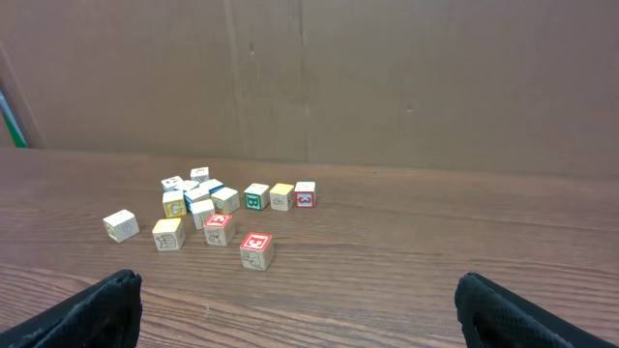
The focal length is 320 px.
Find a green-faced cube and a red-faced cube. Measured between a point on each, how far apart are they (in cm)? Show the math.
Green-faced cube: at (256, 192), depth: about 48.7 cm
Red-faced cube: at (306, 187), depth: about 49.1 cm
Offset in the image plane: about 7.7 cm
Depth offset = 49.1 - 48.7 = 0.4 cm
Total distance = sqrt(offset in the image plane^2 + depth offset^2) = sqrt(7.7^2 + 0.4^2) = 7.7 cm
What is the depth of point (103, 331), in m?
0.08
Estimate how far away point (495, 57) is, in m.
0.49
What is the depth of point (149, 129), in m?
0.73
